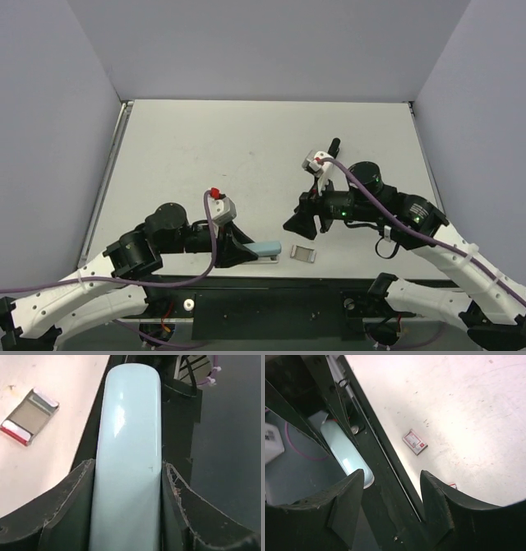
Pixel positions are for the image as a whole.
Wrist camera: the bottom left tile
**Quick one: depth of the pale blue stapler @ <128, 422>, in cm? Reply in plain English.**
The pale blue stapler @ <128, 422> lies at roughly 14.1 cm from the camera.

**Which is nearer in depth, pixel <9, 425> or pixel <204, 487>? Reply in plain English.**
Of pixel <204, 487> and pixel <9, 425>, the one nearer the lens is pixel <9, 425>.

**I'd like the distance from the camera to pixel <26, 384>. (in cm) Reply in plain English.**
Pixel <26, 384> is at a depth of 42.1 cm.

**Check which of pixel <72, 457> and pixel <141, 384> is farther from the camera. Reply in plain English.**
Comparing how far pixel <72, 457> and pixel <141, 384> are from the camera, the farther is pixel <72, 457>.

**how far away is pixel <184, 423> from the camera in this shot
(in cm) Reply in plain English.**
The camera sees pixel <184, 423> at a depth of 48.9 cm.

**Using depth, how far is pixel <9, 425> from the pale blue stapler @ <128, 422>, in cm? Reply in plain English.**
The distance separating pixel <9, 425> and the pale blue stapler @ <128, 422> is roughly 28.3 cm.

